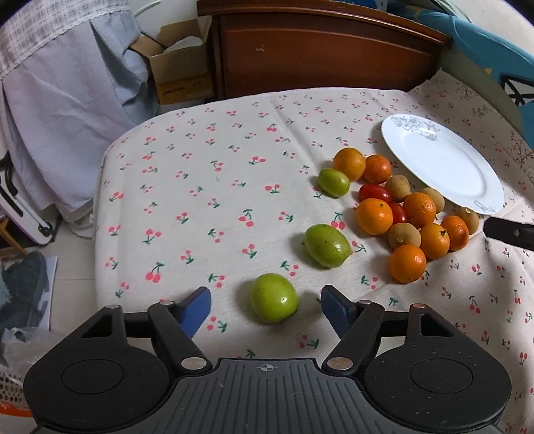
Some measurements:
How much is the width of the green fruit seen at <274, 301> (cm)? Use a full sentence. To fit around the green fruit seen at <274, 301>, the fingers should spread 2.9 cm.
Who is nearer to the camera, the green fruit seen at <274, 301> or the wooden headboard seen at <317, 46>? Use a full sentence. Of the two, the green fruit seen at <274, 301> and the wooden headboard seen at <317, 46>, the one nearest the camera is the green fruit.
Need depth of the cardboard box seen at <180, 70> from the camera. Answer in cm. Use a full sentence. The cardboard box seen at <180, 70> has a depth from the camera of 43.4 cm.
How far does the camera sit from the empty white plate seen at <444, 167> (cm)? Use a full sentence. The range from the camera to the empty white plate seen at <444, 167> is 26.4 cm.
